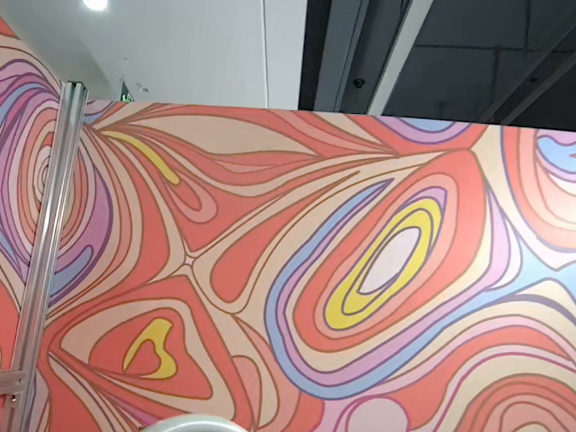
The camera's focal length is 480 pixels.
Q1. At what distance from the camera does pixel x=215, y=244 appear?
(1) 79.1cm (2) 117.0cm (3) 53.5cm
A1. 1

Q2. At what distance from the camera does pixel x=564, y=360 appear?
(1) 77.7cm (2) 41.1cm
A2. 1

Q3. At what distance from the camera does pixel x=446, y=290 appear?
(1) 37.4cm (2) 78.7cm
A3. 2

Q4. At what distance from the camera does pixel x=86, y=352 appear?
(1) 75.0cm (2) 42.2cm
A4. 1

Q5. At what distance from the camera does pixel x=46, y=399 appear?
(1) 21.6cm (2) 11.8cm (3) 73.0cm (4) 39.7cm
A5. 3

